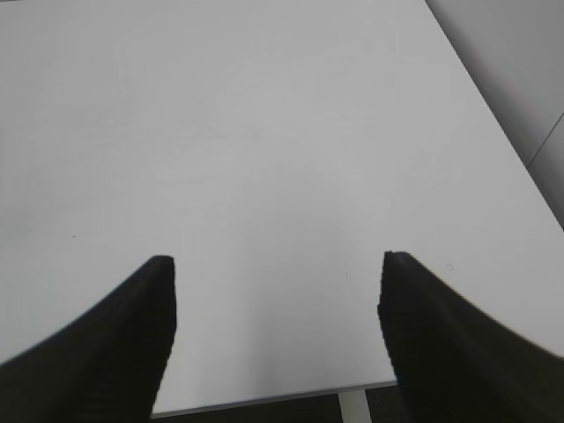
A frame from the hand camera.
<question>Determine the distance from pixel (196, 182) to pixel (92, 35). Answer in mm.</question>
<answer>293 mm</answer>
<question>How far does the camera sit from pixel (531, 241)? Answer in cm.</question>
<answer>39.5 cm</answer>
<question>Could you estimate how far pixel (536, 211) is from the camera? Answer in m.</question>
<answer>0.415 m</answer>
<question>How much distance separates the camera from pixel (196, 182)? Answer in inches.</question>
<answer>17.0 in</answer>
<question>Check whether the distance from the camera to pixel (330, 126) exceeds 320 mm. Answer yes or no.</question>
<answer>yes</answer>
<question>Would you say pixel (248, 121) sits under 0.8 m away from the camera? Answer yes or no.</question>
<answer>yes</answer>
